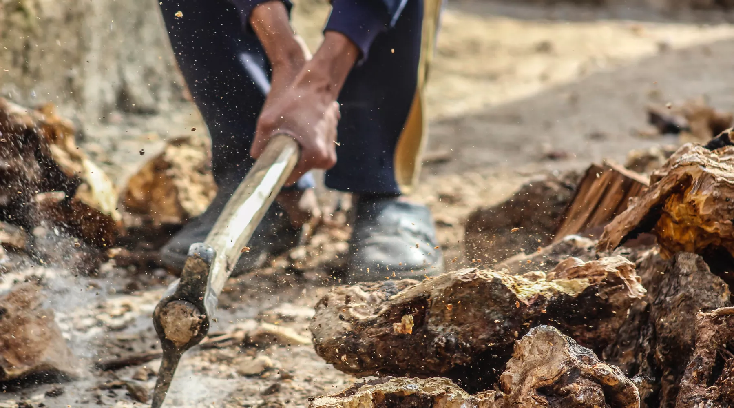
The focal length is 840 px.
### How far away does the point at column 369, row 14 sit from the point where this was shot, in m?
0.986 m

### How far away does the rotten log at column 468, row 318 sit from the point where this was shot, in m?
0.760 m

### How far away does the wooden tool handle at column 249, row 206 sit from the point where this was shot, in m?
0.858 m

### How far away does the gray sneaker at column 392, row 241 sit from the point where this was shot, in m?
1.116 m

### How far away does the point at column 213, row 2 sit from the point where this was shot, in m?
0.992 m

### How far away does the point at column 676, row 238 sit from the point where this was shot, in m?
0.823 m

